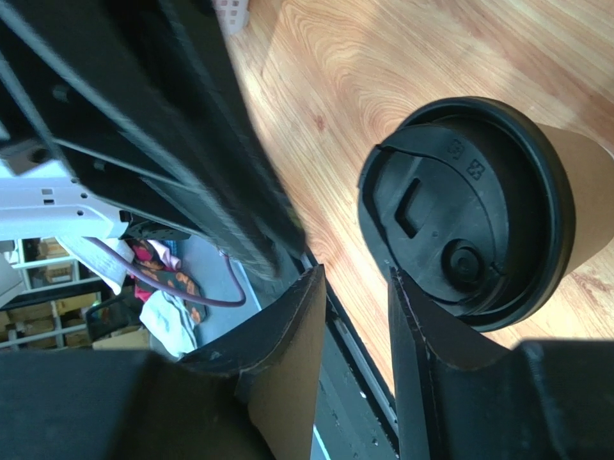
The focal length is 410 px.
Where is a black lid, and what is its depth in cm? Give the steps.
Position in the image: (468, 209)
Edges: (376, 147), (566, 261)
Apparent size = √((566 − 376)² + (261 − 147)²) = 222 px
Physical size ≈ 8.0 cm
Distance from the camera = focal length × physical size ÷ apparent size = 410 × 8.0 ÷ 222 = 14.8 cm
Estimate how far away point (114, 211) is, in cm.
42.2
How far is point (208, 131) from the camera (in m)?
0.123
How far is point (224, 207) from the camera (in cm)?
11.8
